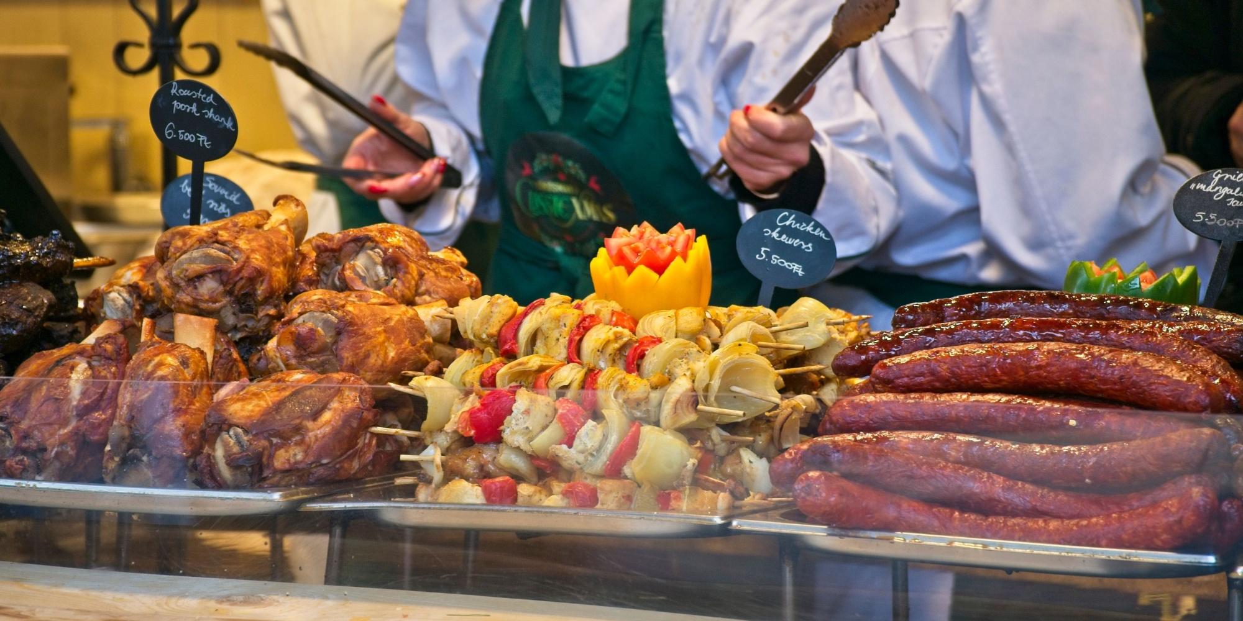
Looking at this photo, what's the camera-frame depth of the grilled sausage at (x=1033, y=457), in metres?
1.067 metres

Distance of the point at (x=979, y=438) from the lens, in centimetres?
108.6 centimetres

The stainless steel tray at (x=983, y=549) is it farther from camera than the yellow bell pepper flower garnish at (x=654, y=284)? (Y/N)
N

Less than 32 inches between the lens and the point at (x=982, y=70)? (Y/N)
N

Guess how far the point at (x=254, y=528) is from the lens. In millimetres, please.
1189 millimetres

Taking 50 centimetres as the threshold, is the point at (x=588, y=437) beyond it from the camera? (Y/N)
Y

